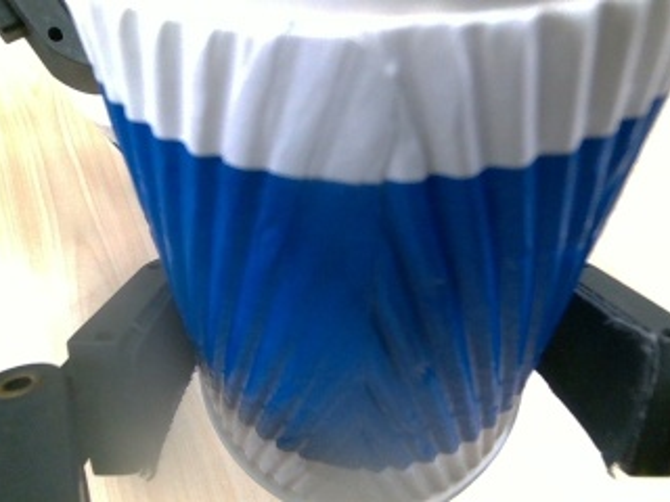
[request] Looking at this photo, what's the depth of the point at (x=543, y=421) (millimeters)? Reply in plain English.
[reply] The point at (x=543, y=421) lies at roughly 232 millimeters from the camera.
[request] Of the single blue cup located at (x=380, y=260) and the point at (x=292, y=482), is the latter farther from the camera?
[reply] Yes.
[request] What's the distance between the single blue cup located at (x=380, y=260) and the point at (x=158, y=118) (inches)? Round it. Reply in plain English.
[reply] The straight-line distance between the single blue cup located at (x=380, y=260) and the point at (x=158, y=118) is 1 inch.
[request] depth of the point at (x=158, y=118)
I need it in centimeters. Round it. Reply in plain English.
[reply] The camera is separated from the point at (x=158, y=118) by 5 centimeters.
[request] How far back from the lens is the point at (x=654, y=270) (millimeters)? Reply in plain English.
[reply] In camera coordinates, the point at (x=654, y=270) has a depth of 265 millimeters.
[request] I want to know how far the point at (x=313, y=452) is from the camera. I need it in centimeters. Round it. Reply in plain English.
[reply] The estimated depth of the point at (x=313, y=452) from the camera is 7 centimeters.
